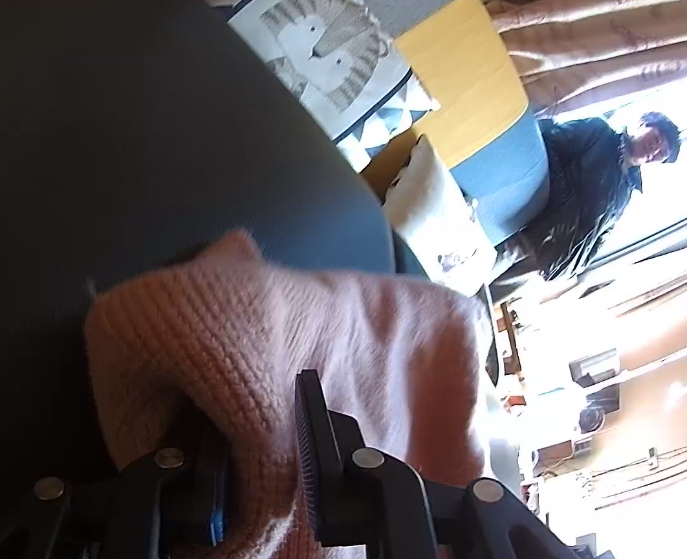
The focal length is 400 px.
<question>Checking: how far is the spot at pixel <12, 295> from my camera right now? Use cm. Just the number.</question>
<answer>9.5</answer>
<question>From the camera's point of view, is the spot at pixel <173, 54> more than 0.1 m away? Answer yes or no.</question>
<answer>Yes</answer>
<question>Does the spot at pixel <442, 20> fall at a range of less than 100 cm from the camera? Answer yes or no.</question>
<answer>Yes</answer>
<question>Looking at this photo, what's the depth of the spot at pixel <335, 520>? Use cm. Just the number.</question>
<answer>6.7</answer>
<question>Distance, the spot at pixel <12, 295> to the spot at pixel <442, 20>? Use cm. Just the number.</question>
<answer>93.1</answer>
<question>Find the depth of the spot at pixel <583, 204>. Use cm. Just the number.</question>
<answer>111.6</answer>
